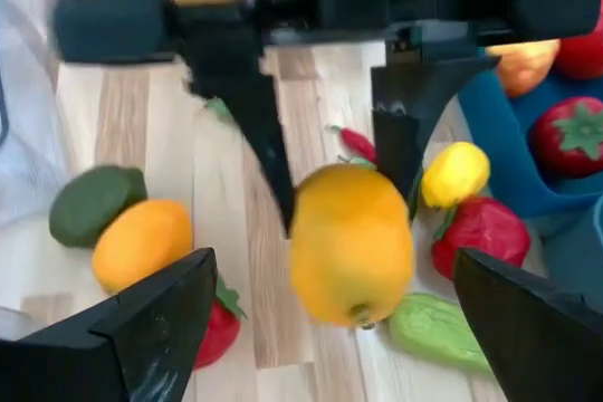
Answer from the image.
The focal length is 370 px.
### If a photographer sorted just the green fruit at pixel (107, 189) and the orange fruit at pixel (353, 267) into near and far layers, would the orange fruit at pixel (353, 267) go in the background or the foreground? Format: JSON
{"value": "the foreground"}

### Which would a tape measure from the camera show a smaller reading for, the orange fruit at pixel (353, 267) or the green fruit at pixel (107, 189)? Format: JSON
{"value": "the orange fruit"}

### If the green fruit at pixel (107, 189) slid steadily rightward across the picture while the red pepper at pixel (481, 227) stayed put, would their side-to-side gap shrink at first? Format: JSON
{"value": "yes"}

### Seen from the camera, does reaching the red pepper at pixel (481, 227) from its left put the hand between the green fruit at pixel (107, 189) and the red pepper at pixel (481, 227)? Format: JSON
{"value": "yes"}

